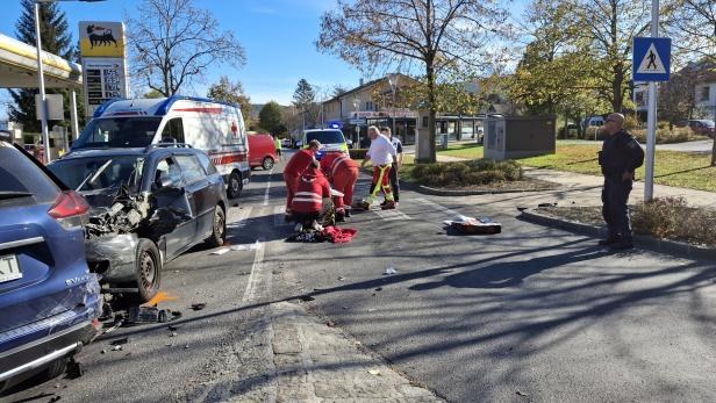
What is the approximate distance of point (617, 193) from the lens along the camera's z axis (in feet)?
26.0

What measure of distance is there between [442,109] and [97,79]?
14.1 metres

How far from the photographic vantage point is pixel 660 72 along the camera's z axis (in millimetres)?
9383

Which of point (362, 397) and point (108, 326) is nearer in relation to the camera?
point (362, 397)

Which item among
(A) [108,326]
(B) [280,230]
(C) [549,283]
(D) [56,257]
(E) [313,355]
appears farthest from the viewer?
(B) [280,230]

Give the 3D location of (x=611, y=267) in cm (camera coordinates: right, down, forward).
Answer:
(303, 79, 695)

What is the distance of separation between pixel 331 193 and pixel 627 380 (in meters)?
6.73

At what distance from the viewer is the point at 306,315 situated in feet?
17.5

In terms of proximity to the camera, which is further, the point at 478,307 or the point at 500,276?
the point at 500,276

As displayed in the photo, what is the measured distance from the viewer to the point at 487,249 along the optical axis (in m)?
8.20

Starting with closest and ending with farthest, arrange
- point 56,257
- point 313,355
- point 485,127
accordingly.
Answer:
point 56,257
point 313,355
point 485,127

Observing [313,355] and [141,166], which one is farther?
[141,166]

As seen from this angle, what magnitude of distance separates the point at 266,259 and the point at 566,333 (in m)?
4.34

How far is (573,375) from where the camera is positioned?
12.9 feet

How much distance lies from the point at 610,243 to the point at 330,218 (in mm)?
4418

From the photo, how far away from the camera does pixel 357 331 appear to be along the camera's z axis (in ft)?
16.1

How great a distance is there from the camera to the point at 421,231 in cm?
972

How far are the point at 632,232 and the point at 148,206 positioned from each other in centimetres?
651

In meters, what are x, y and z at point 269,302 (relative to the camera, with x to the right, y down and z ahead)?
(-0.89, 1.01, 5.79)

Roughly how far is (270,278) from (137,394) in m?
3.09

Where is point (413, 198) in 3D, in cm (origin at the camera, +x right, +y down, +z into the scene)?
(140, -9, 1472)

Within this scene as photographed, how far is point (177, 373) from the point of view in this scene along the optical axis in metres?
4.09

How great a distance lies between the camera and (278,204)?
14172 mm
